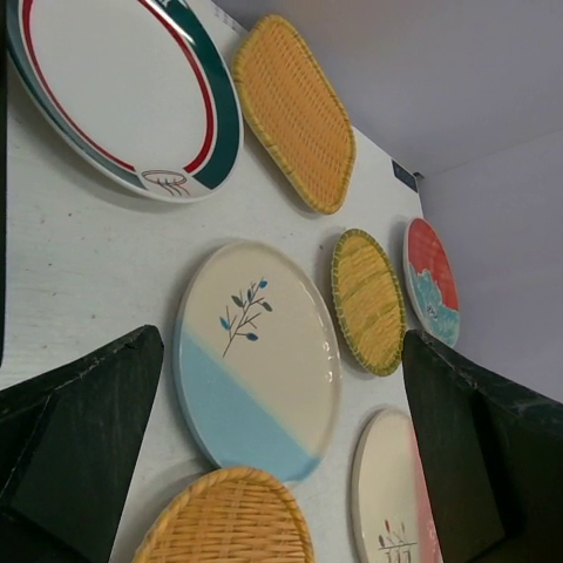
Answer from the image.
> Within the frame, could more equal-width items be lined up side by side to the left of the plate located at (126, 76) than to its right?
no
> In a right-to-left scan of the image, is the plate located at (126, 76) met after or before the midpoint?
after
